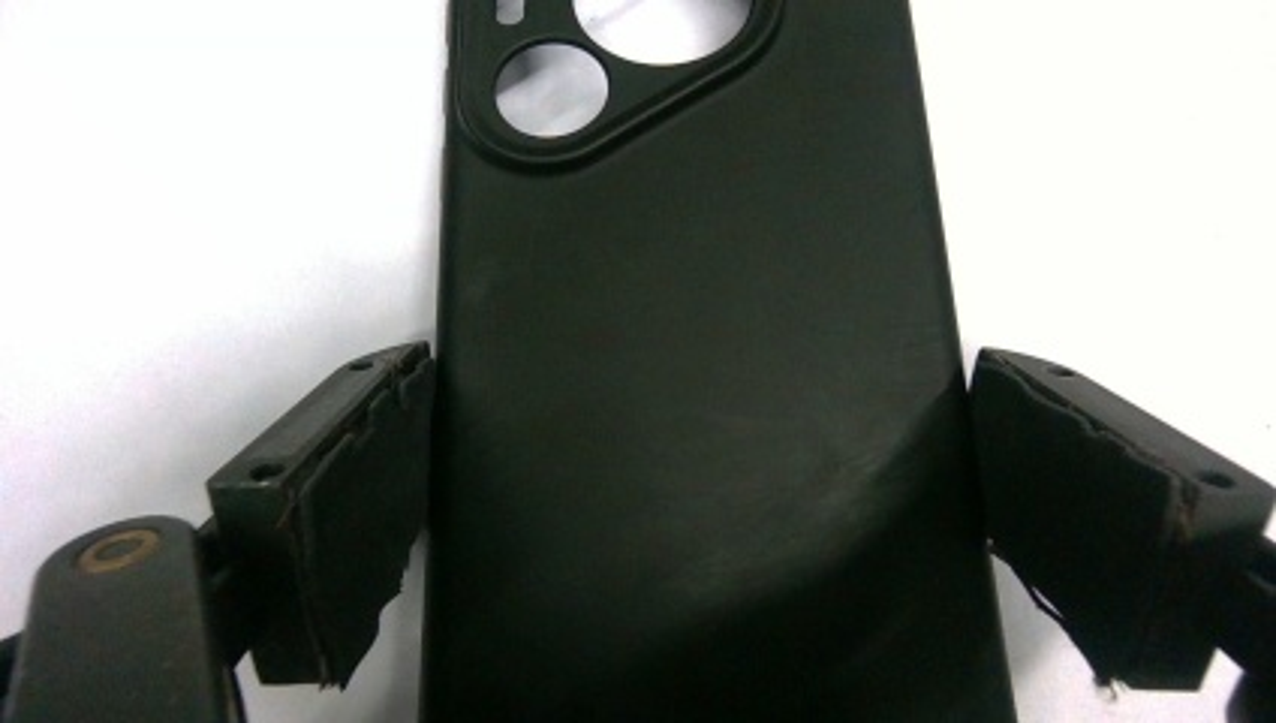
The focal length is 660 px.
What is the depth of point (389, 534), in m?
0.076
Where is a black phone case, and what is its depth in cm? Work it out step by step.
Pixel: (711, 555)
Endpoints: (440, 361), (958, 361)
Size in pixels = 958 - 440 = 518 px
Real size ≈ 7.1 cm
Depth = focal length · real size / size in pixels = 660 · 7.1 / 518 = 9.0 cm
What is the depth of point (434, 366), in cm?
9.0
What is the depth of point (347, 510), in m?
0.067
